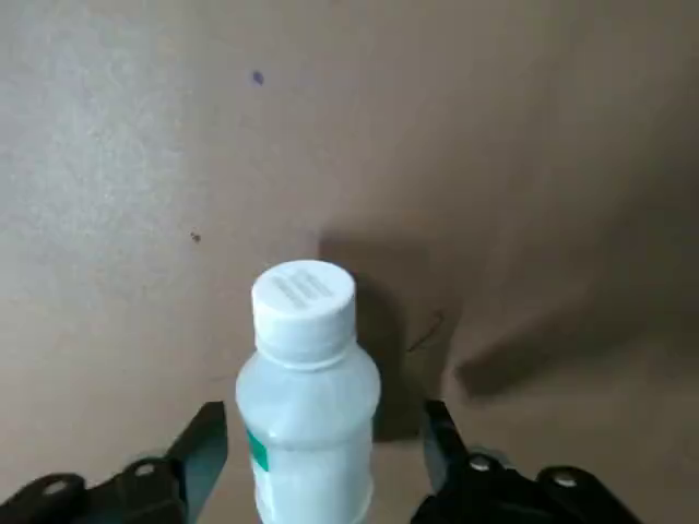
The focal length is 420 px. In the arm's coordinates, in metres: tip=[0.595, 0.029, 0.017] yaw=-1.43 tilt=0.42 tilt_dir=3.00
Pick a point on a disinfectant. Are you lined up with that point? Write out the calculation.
Disinfectant: at (304, 382)
Going straight down, the gripper lands at: (327, 411)
Offset right in the image ≈ -0.002 m
Offset up in the image ≈ 0.038 m
Image right, in the arm's axes = (cos(yaw), sin(yaw)) = (cos(-1.43), sin(-1.43)) = (0.140, -0.990)
Image up, in the arm's axes = (-sin(yaw), cos(yaw)) = (0.990, 0.140)
Move = offset right · image right + offset up · image up = -0.002 · (0.140, -0.990) + 0.038 · (0.990, 0.140) = (0.037, 0.007) m
New position = tip + move = (0.595, 0.029) + (0.037, 0.007) = (0.632, 0.036) m
Distance to move = √(0.037² + 0.007²) = 0.038 m
Lined up (within 0.02 m)? 0.038 ≥ 0.02, so no
